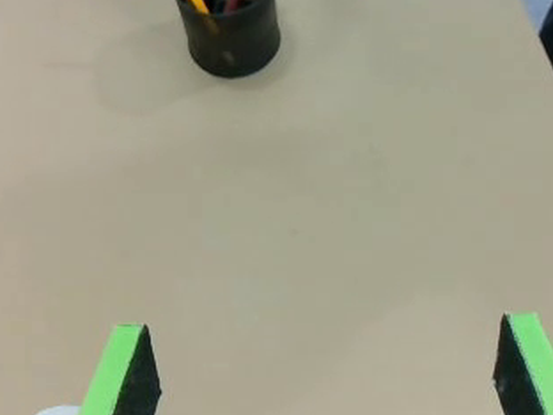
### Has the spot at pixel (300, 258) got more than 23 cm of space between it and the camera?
Yes

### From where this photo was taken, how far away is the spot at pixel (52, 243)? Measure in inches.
20.0 in from the camera.

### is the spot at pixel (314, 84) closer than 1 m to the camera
Yes

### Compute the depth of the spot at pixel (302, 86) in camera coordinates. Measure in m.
Roughly 0.539 m from the viewpoint.

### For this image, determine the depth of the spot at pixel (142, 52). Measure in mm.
Approximately 555 mm.

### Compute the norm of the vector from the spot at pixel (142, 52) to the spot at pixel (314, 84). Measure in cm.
Roughly 15.7 cm in a straight line.

